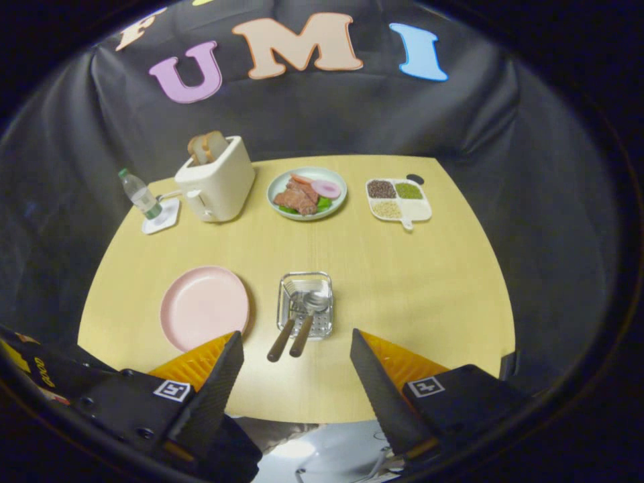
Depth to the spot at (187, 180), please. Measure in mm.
~408 millimeters.

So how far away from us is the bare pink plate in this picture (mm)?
~388 millimeters.

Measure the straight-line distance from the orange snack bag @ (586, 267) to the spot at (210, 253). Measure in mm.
Orange snack bag not visible.

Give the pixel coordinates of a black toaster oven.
Black toaster oven not found.

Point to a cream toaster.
(217, 180)

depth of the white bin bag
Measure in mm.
No white bin bag in view.

